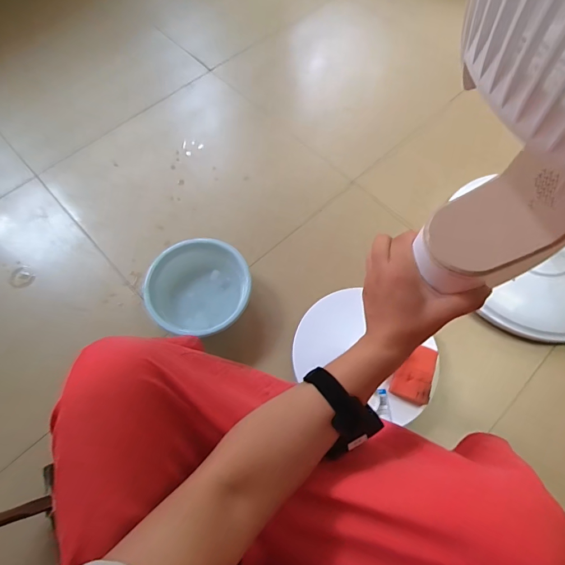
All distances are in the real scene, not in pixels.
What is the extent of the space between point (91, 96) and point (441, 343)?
1155mm

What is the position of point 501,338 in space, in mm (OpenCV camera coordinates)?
(477, 122, 830)

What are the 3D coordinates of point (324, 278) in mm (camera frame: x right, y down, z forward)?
(98, -10, 886)

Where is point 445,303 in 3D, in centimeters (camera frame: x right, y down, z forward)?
(16.1, 2.1, 37.6)

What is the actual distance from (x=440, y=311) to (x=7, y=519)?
28.90 inches

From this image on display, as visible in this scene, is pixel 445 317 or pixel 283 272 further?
pixel 283 272

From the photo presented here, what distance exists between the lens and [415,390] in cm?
72.4

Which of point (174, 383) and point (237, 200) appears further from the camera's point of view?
point (237, 200)

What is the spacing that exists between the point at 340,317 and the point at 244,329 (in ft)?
0.694

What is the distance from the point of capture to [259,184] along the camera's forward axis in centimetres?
103.0

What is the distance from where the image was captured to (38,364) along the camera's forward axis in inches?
31.64

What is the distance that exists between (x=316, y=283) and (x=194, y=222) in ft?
1.187

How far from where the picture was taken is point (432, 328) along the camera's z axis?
381mm

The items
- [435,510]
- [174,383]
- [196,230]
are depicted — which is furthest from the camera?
[196,230]

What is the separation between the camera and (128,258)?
911 mm

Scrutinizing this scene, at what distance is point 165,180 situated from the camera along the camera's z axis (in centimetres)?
100.6

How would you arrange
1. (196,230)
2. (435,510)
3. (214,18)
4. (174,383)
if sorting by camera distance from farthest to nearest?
(214,18), (196,230), (174,383), (435,510)

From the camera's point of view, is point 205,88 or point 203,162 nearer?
point 203,162

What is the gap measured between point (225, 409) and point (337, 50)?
1.228 meters

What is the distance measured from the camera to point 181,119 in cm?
111.2

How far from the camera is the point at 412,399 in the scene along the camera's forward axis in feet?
2.366

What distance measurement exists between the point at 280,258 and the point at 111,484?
61.0cm

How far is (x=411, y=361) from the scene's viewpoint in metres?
0.748
